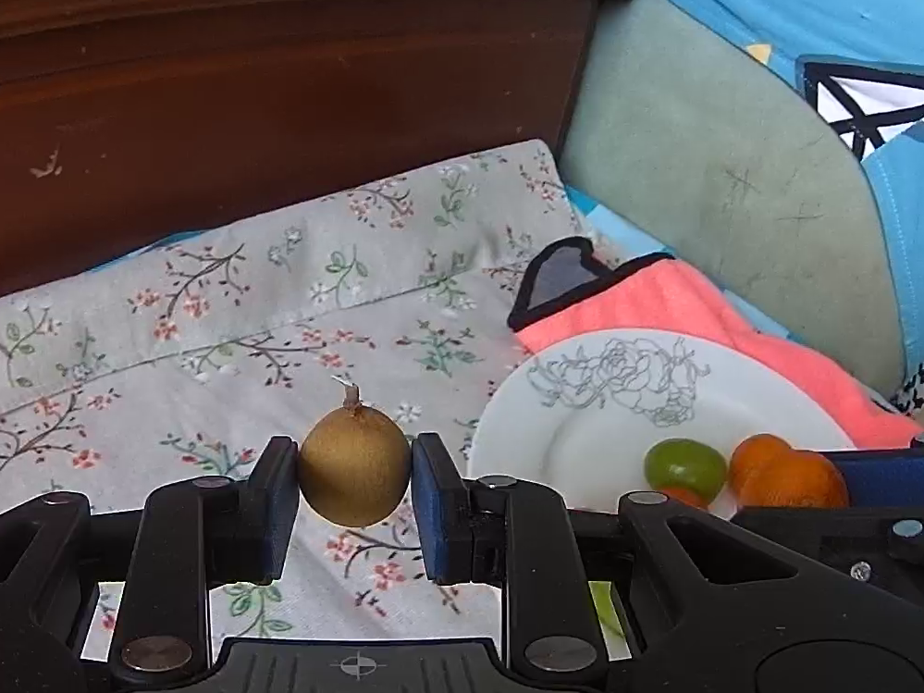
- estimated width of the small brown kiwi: 25 mm
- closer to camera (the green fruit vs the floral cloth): the green fruit
